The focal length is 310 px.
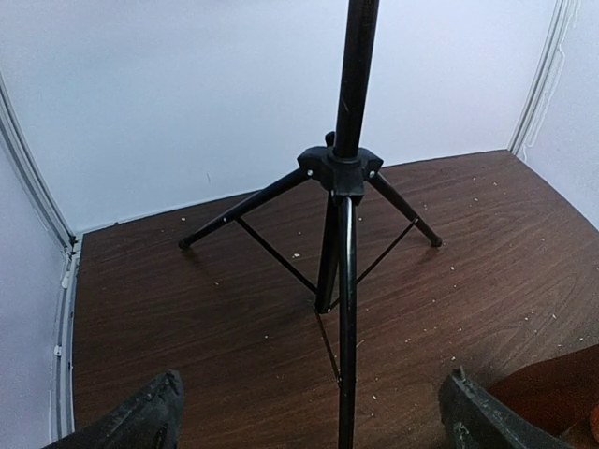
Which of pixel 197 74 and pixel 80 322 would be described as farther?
pixel 197 74

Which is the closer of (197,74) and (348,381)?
(348,381)

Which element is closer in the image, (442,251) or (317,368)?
(317,368)

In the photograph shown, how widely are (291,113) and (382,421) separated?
0.484 metres

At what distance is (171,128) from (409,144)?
494 mm

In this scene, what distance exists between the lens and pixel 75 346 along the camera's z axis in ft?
1.101

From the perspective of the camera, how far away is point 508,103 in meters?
0.688

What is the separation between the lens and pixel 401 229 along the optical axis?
53.0 centimetres

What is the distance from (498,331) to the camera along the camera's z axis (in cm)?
38.9

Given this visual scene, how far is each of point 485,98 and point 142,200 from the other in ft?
2.621

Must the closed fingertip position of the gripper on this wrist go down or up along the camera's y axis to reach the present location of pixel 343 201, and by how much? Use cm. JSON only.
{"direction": "up", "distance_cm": 7.5}

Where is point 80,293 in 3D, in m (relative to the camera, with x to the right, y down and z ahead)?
(-0.355, 0.093, 0.396)

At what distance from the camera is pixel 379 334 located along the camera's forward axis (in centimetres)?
38.8

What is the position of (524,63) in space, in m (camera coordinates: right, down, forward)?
(0.569, -0.449, 0.611)

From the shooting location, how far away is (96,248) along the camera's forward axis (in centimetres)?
46.1

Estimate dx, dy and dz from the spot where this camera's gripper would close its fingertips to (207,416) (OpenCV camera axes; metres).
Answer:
(-0.115, 0.154, 0.208)

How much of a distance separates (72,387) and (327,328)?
35.1 centimetres

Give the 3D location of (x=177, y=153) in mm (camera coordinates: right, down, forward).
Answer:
(-220, -134, 487)

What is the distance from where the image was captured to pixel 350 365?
0.229 meters

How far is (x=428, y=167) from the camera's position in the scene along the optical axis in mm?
680

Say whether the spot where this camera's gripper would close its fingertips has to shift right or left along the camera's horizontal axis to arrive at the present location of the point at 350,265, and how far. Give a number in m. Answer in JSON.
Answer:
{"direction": "right", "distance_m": 0.030}

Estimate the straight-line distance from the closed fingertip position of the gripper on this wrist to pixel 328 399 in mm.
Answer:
271

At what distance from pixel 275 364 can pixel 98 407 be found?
0.768 feet

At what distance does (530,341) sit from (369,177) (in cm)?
37.1

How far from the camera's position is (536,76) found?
64.8 centimetres

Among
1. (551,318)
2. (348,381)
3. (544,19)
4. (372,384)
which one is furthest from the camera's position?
(544,19)

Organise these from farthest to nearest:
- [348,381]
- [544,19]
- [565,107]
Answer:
[565,107]
[544,19]
[348,381]
